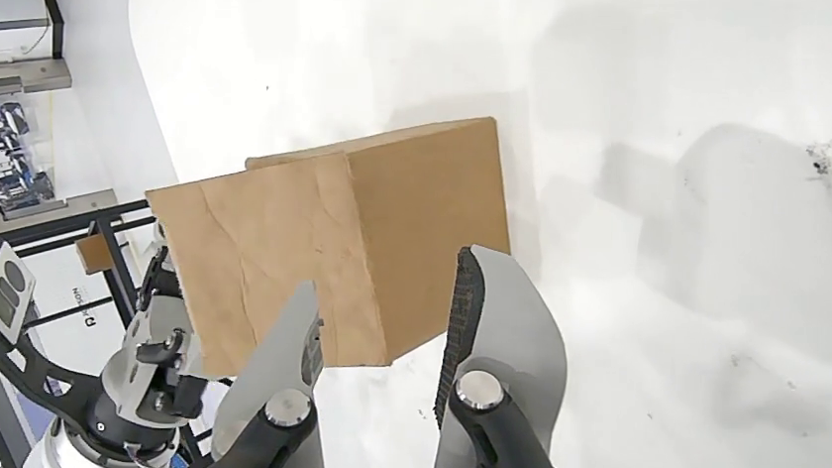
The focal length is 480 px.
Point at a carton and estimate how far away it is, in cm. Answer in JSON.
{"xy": [343, 247], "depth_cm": 16.4}
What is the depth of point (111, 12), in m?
2.707
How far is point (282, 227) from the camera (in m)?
0.171
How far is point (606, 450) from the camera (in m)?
0.211
